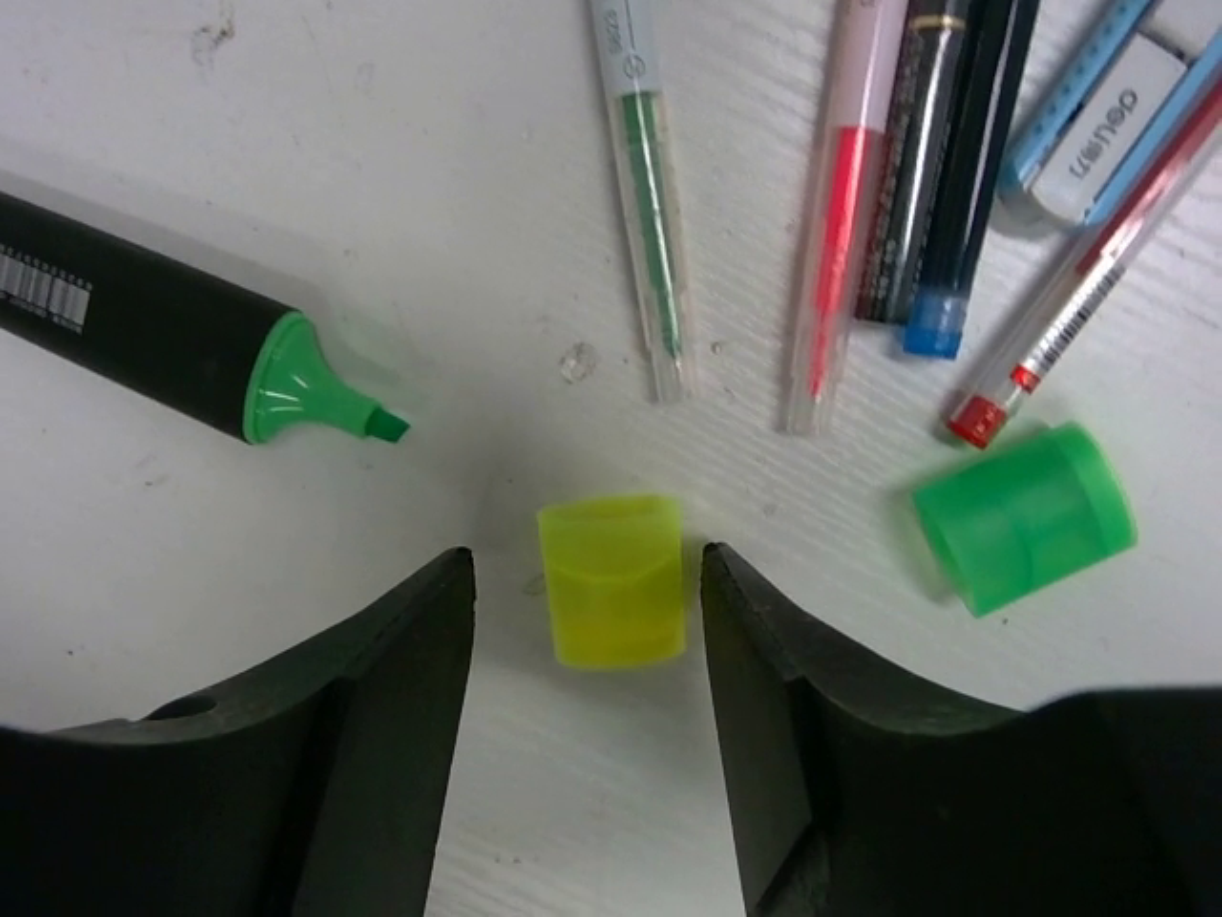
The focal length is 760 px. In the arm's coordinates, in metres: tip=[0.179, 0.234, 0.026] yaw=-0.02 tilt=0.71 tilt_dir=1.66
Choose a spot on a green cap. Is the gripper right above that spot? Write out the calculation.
Green cap: at (1012, 524)
Going straight down, the gripper lands at: (588, 561)
Error right in the image ≈ 0.077 m
Error up in the image ≈ 0.011 m
Image right, in the arm's axes = (cos(yaw), sin(yaw)) = (cos(-0.02), sin(-0.02)) = (1.000, -0.020)
Image up, in the arm's axes = (-sin(yaw), cos(yaw)) = (0.020, 1.000)
Move = error right * image right + error up * image up = 0.077 * (1.000, -0.020) + 0.011 * (0.020, 1.000) = (0.077, 0.009) m
New position = tip + move = (0.179, 0.234) + (0.077, 0.009) = (0.256, 0.243) m
Distance to move = sqrt(0.077^2 + 0.009^2) = 0.078 m
Lined up (within 0.02 m)? 0.078 >= 0.02, so no
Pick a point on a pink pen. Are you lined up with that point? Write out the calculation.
Pink pen: at (812, 363)
Going straight down, the gripper lands at: (588, 561)
Error right in the image ≈ 0.042 m
Error up in the image ≈ 0.039 m
Image right, in the arm's axes = (cos(yaw), sin(yaw)) = (cos(-0.02), sin(-0.02)) = (1.000, -0.020)
Image up, in the arm's axes = (-sin(yaw), cos(yaw)) = (0.020, 1.000)
Move = error right * image right + error up * image up = 0.042 * (1.000, -0.020) + 0.039 * (0.020, 1.000) = (0.043, 0.038) m
New position = tip + move = (0.179, 0.234) + (0.043, 0.038) = (0.222, 0.272) m
Distance to move = sqrt(0.043^2 + 0.038^2) = 0.057 m
Lined up (within 0.02 m)? 0.057 >= 0.02, so no
